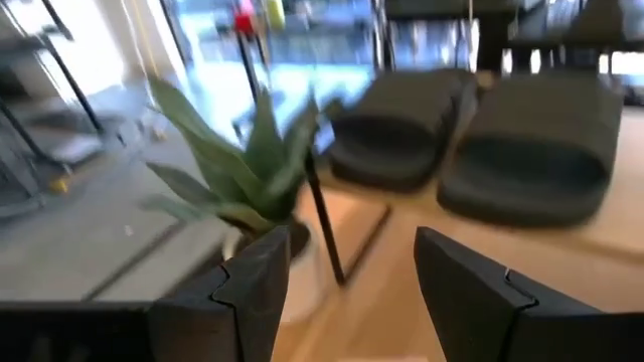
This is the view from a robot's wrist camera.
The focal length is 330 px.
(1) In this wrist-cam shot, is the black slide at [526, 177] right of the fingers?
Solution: Yes
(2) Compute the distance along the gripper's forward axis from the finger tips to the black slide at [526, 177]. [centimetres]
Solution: 9.9 cm
